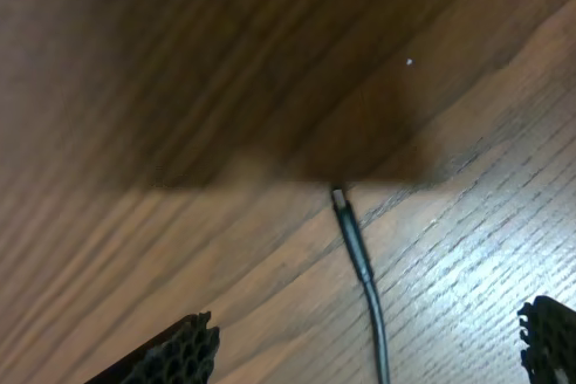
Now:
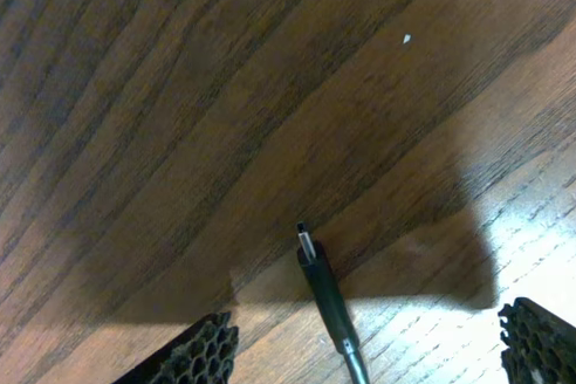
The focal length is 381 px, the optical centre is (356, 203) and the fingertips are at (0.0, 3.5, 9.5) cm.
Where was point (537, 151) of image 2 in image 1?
[502, 139]
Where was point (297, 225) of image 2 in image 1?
[334, 186]
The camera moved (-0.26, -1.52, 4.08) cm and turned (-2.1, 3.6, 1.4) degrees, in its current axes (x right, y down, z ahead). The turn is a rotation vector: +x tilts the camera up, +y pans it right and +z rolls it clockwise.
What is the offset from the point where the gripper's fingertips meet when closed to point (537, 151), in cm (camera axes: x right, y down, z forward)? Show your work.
In image 1: (502, 139)
Lens distortion: small
With the camera's turn undone = (502, 139) rotated by (2.1, -3.6, -1.4) degrees = (474, 123)
Disparity in x = 474 - 537 = -63 px
Pixels from centre = 474 - 356 = 118 px
Depth = (focal length * move right - pixels from centre * move ahead) / disparity = (381 * (-0.26) - 118 * 4.08) / (-63) = (-99.06 - 481.44) / (-63) = -580.5 / (-63) = 9.2 cm
Right of the camera = (x - centre x) * depth / focal length = (537 - 356) * 9.2 / 381 = 4.4 cm
Down from the camera = (y - centre y) * depth / focal length = (151 - 203) * 9.2 / 381 = -1.3 cm
Offset = (right, down, depth) - fingertips = (4.4, -1.3, 9.2) - (0.0, 3.5, 9.5) = (4.4, -4.8, -0.3) cm
If I closed now, would that point be between the fingertips? no
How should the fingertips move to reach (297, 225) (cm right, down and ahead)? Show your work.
In image 1: (334, 186)
Lens distortion: small
With the camera's turn undone = (334, 186) rotated by (2.1, -3.6, -1.4) degrees = (309, 173)
Disparity in y = 173 - 225 = -52 px
Pixels from centre = 173 - 203 = -30 px
Depth = (focal length * move down - pixels from centre * move ahead) / disparity = (381 * (-1.52) - (-30) * 4.08) / (-52) = (-579.12 - (-122.4)) / (-52) = -456.72 / (-52) = 8.8 cm
Right of the camera = (x - centre x) * depth / focal length = (297 - 356) * 8.8 / 381 = -1.4 cm
Down from the camera = (y - centre y) * depth / focal length = (225 - 203) * 8.8 / 381 = 0.5 cm
Offset = (right, down, depth) - fingertips = (-1.4, 0.5, 8.8) - (0.0, 3.5, 9.5) = (-1.4, -3.0, -0.7) cm
If I closed now, would that point be between the fingertips? no
